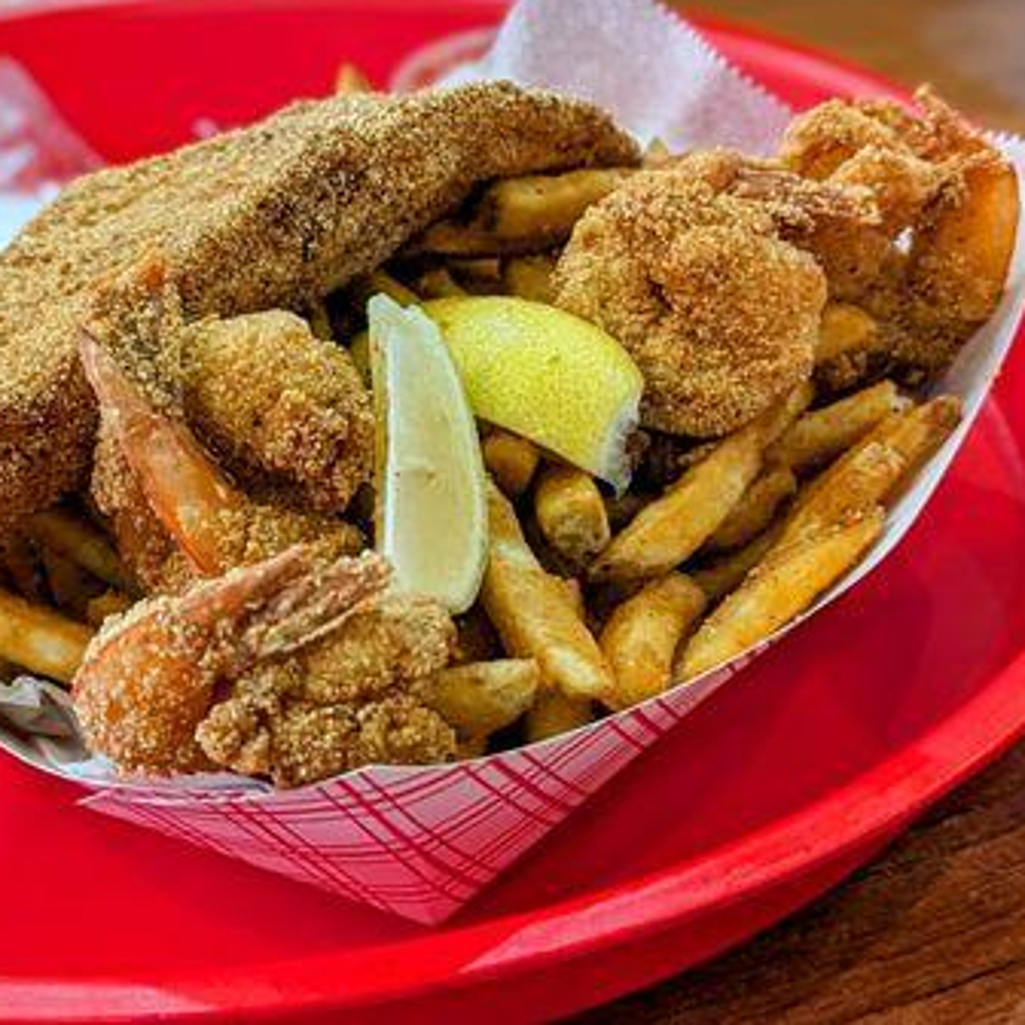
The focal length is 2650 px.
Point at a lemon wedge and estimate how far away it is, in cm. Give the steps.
Location: (425, 462)
Opposite edges: (392, 300), (449, 611)
Size in the image = sqrt((449 - 392)^2 + (611 - 300)^2) = 316 px
Physical size ≈ 4.8 cm
Depth = focal length * physical size / size in the image = 2650 * 4.8 / 316 = 40.3 cm
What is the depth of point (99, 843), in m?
0.43
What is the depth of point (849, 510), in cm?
42.3
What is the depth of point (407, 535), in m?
0.40
